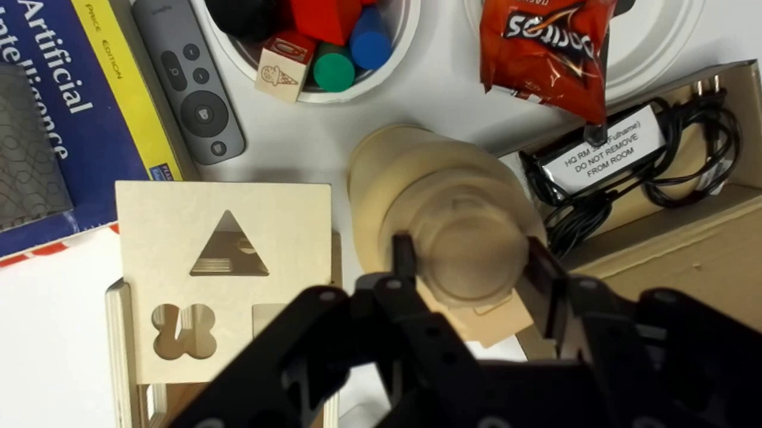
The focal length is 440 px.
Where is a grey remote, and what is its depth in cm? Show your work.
Location: (218, 141)
Edge pixels: (163, 87), (215, 67)
Size in the image = sqrt((215 - 163)^2 + (87 - 67)^2) = 56 px
Physical size ≈ 4.6 cm
Depth = focal length * physical size / size in the image = 440 * 4.6 / 56 = 36.1 cm
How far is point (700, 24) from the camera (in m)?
0.41
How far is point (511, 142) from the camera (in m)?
0.41
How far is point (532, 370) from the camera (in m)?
0.09
